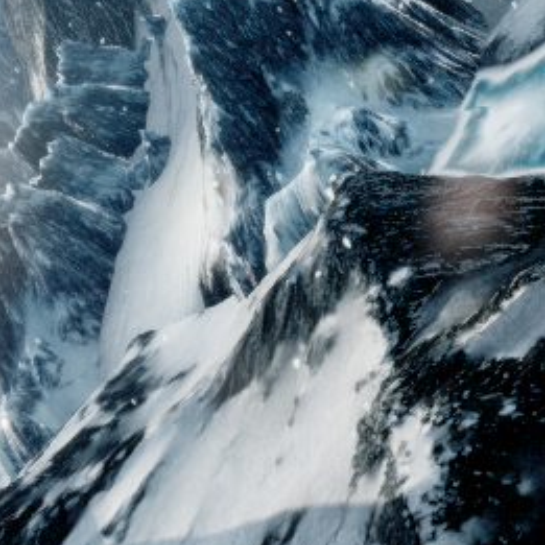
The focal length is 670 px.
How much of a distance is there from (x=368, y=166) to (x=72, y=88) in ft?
77.1

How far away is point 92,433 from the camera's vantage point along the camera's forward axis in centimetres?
1419

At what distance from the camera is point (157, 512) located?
344 inches

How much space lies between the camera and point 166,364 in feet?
51.0

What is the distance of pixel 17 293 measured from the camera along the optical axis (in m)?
24.9

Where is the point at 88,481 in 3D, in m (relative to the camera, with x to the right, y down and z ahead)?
(-2.98, 3.35, 11.60)

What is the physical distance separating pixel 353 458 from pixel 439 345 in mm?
1059

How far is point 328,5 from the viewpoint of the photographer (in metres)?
14.6

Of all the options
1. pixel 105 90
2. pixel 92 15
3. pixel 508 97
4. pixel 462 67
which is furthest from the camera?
pixel 92 15

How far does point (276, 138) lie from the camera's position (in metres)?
14.7

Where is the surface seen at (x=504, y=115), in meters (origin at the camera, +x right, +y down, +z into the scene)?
(3.82, -2.61, 10.57)

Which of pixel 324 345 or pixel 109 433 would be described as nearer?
pixel 324 345

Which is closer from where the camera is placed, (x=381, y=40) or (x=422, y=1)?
(x=381, y=40)

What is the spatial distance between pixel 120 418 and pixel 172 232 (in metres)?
7.92

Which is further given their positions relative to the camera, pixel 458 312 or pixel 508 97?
pixel 508 97

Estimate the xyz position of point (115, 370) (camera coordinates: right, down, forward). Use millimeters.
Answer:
(-4147, 2514, 18557)

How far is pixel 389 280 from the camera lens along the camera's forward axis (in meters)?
6.57

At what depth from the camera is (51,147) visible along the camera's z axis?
2876cm

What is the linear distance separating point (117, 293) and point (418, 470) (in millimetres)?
19341

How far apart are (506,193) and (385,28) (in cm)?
790

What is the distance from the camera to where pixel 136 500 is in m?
9.47

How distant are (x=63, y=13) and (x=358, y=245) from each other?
33.7m

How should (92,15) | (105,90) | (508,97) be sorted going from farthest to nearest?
(92,15) → (105,90) → (508,97)
